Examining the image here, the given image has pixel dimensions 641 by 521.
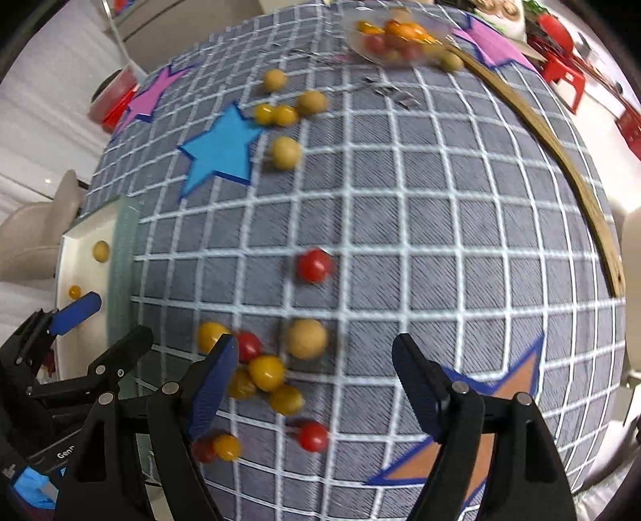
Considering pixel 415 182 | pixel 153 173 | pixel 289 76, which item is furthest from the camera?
pixel 153 173

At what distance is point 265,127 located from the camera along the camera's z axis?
0.205 metres

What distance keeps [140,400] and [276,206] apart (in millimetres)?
158

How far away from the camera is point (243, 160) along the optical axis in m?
0.202

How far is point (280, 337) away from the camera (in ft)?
0.540

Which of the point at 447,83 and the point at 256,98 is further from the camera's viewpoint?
the point at 256,98

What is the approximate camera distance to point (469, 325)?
13.8 cm

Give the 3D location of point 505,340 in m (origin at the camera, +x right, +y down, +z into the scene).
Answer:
(0.132, 0.046, 0.128)

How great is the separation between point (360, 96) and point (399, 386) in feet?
0.805

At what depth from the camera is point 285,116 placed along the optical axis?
0.187m

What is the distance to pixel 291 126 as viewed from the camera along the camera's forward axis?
19.7cm

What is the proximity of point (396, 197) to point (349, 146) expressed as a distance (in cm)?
5.9

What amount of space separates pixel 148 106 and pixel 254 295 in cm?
43.0

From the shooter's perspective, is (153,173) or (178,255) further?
(153,173)

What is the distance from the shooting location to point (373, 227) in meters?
0.163

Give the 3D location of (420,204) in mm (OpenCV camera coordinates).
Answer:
(75, -49, 158)

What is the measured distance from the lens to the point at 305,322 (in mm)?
146

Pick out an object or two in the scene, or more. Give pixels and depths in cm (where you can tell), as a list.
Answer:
- tan fruit (306,338): 14.1 cm
- blue star (220,150): 21.2 cm
- beige chair (36,232)
